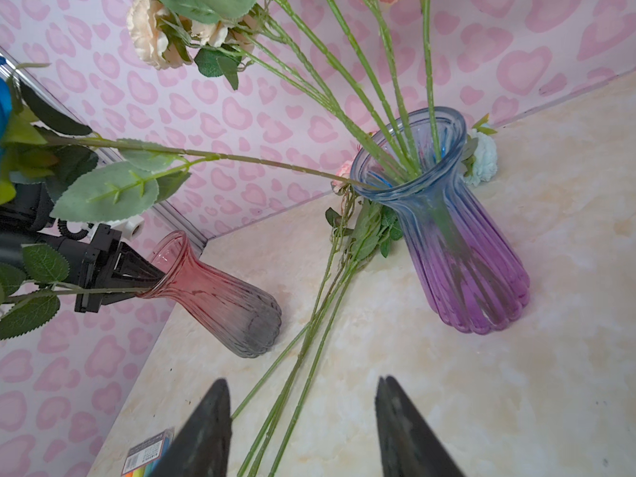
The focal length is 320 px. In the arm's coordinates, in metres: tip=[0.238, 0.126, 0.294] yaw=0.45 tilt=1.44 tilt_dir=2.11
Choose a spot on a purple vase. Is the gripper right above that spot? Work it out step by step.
Purple vase: at (471, 270)
Spot straight below the gripper: below the image
Offset right in the image ≈ 0.061 m
Offset up in the image ≈ 0.166 m
Image right, in the arm's axes = (cos(yaw), sin(yaw)) = (cos(0.45), sin(0.45)) = (0.900, 0.435)
Image up, in the arm's axes = (-sin(yaw), cos(yaw)) = (-0.435, 0.900)
Move = offset right · image right + offset up · image up = 0.061 · (0.900, 0.435) + 0.166 · (-0.435, 0.900) = (-0.017, 0.176) m
New position = tip + move = (0.238, 0.126) + (-0.017, 0.176) = (0.221, 0.302) m
Distance to move = √((-0.017)² + 0.176²) = 0.177 m
Lined up (within 0.02 m)? 0.177 ≥ 0.02, so no
